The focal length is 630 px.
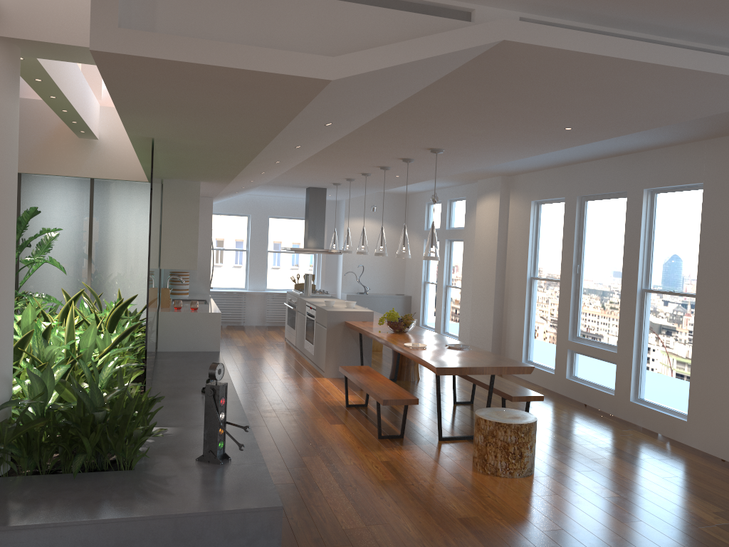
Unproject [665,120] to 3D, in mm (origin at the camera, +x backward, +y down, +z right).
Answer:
(-4054, -981, 1936)

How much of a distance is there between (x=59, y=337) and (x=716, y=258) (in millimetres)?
5256

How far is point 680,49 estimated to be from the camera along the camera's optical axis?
9.61 feet

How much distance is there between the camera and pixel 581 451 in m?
5.31

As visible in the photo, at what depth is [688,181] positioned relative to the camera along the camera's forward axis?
572 cm

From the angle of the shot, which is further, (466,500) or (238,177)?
(238,177)

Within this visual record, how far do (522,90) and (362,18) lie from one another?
4.05 ft

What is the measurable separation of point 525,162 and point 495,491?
14.1 ft

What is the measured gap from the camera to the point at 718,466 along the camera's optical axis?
5083mm

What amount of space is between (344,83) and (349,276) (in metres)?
9.70

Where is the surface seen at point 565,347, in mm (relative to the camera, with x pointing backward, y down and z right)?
(-7416, 874, 2362)

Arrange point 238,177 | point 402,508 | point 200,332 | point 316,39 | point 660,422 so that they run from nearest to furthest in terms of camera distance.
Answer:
1. point 316,39
2. point 402,508
3. point 660,422
4. point 238,177
5. point 200,332

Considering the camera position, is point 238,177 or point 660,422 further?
point 238,177

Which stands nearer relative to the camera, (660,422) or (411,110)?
(411,110)

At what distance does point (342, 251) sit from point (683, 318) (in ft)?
13.8

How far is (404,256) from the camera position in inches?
248

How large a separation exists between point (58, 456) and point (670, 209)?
5561 millimetres

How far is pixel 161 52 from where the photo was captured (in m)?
2.28

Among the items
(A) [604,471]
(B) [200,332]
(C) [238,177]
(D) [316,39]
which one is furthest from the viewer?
(B) [200,332]

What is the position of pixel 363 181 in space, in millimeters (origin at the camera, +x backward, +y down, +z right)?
(-8612, -1258, -15)

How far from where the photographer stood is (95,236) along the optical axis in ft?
24.1

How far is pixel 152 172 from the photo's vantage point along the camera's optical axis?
161 inches

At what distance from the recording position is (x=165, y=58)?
2286 mm
